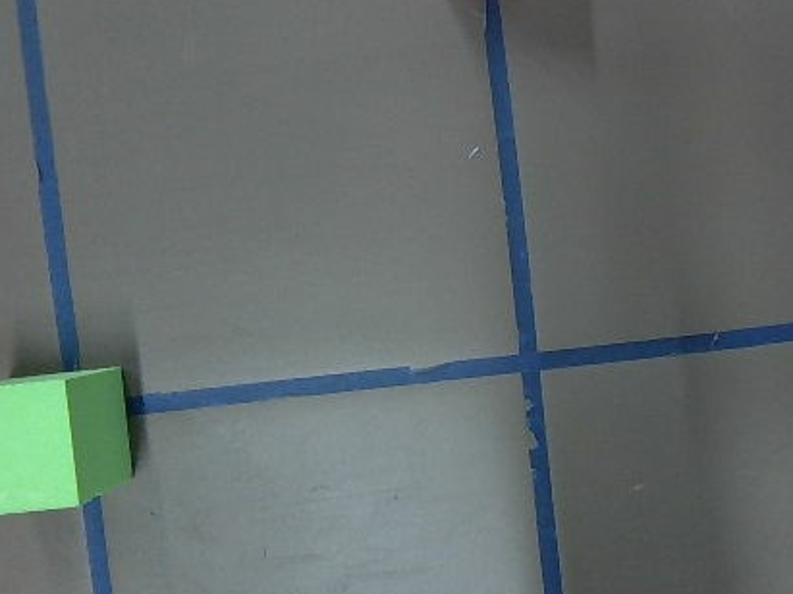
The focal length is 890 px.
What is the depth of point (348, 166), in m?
0.472
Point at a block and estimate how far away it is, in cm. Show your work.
Pixel: (29, 444)
Edges: (28, 378), (42, 509)
Size in pixels = √((42 - 28)² + (509 - 378)²) = 132 px
Actual size ≈ 6.1 cm
Depth = focal length · actual size / size in pixels = 890 · 6.1 / 132 = 41.1 cm
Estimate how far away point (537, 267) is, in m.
0.476
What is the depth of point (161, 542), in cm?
47.7
